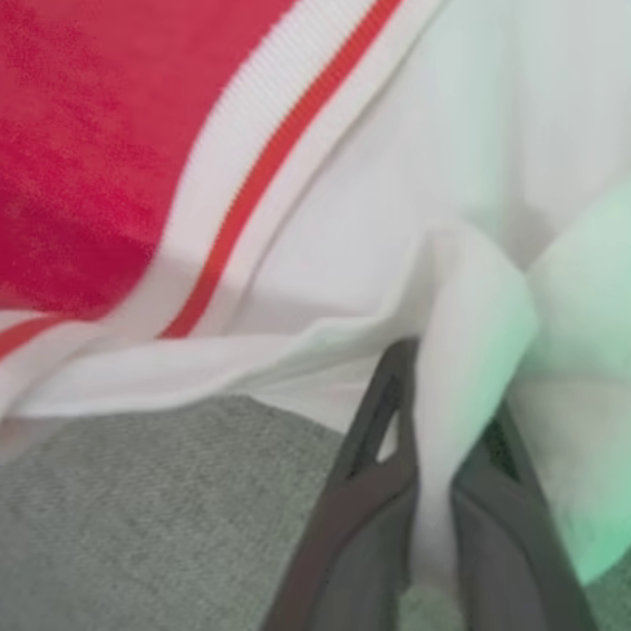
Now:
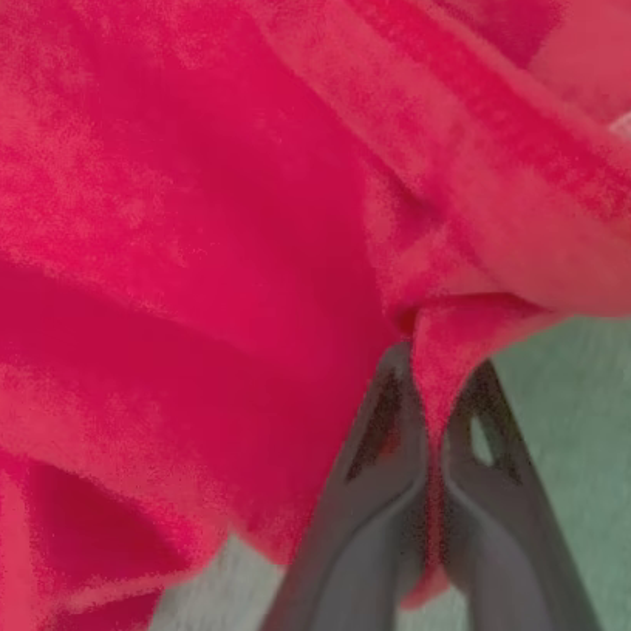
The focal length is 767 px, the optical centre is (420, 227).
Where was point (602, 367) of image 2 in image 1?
out of view
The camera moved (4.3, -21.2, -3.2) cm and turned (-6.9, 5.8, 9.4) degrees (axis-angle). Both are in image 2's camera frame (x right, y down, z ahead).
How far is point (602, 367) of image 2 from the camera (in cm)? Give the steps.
In image 1: out of view, so can't triangulate
Depth by eye ≈ 12.8 cm
